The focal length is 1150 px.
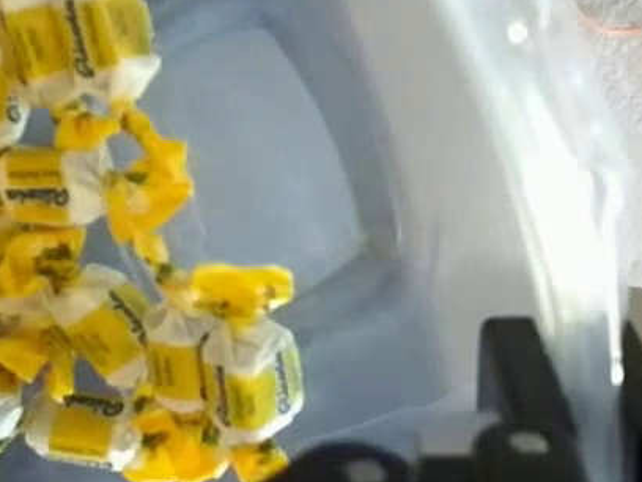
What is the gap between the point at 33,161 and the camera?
20.4 centimetres

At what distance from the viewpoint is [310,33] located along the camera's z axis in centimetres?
22.2

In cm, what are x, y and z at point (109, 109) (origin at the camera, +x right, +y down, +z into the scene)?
(-3.7, -2.3, 20.2)

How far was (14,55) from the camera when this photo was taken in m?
0.201

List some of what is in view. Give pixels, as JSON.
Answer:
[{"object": "see-through lunchbox", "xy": [274, 142]}]

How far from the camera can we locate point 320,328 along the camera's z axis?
0.232 meters

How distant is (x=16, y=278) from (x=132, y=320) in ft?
0.069

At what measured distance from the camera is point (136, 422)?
20.3 centimetres

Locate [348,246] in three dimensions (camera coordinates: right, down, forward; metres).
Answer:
(0.006, 0.001, 0.231)

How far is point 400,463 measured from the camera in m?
0.124

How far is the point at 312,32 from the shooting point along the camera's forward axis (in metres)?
0.222

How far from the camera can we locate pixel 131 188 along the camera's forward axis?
203mm
